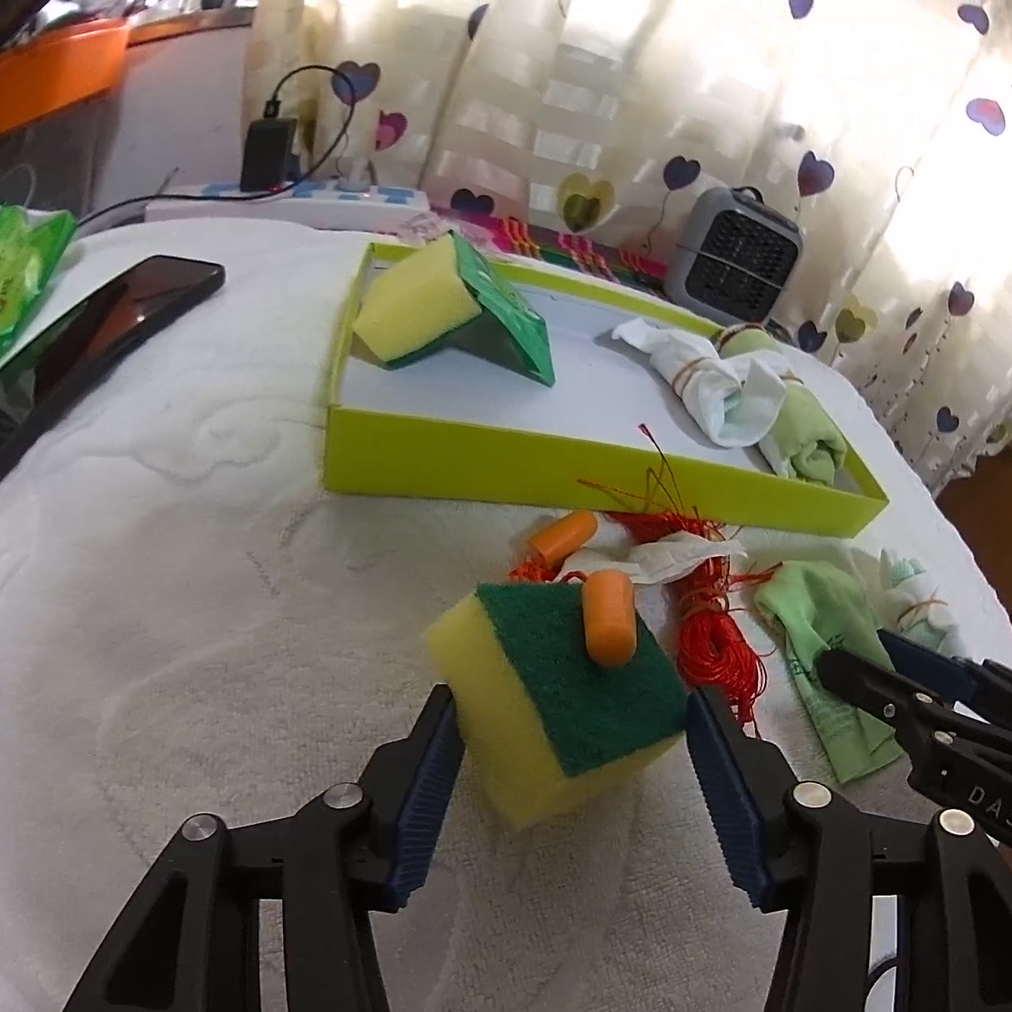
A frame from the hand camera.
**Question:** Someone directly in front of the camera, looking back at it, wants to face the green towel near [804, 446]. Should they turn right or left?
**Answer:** Left

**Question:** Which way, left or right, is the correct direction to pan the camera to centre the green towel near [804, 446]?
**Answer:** Right

